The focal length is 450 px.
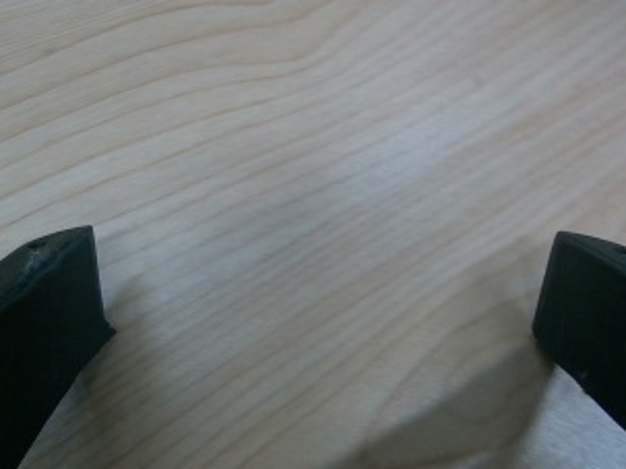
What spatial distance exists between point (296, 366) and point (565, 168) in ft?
0.277

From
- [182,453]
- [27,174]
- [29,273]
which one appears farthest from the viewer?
[27,174]

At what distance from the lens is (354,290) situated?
3.98 inches

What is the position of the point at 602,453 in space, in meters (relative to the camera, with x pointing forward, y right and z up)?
(0.091, 0.056, -0.042)

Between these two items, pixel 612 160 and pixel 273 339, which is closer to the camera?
pixel 273 339

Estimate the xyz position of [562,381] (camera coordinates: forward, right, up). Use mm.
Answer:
(97, 51, -30)

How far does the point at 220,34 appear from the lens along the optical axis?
13.0 centimetres

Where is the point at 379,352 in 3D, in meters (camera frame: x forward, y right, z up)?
(0.096, 0.014, -0.025)

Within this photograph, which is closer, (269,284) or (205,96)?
(269,284)

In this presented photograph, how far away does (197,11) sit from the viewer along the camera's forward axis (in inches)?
5.25

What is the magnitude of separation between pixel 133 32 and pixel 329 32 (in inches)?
2.29

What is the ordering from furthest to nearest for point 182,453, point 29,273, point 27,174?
point 27,174 > point 182,453 > point 29,273

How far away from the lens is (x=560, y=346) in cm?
8.4

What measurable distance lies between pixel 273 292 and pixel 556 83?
0.327 feet

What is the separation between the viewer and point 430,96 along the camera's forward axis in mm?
126

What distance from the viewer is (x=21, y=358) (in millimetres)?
61

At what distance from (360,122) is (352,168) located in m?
0.015

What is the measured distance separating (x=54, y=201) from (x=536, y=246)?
115 mm

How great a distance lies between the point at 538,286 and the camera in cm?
10.5

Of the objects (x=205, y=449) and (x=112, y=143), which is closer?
(x=205, y=449)

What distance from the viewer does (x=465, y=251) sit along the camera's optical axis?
107 mm

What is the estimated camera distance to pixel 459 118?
12.3 cm

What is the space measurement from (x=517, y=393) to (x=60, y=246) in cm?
9.2
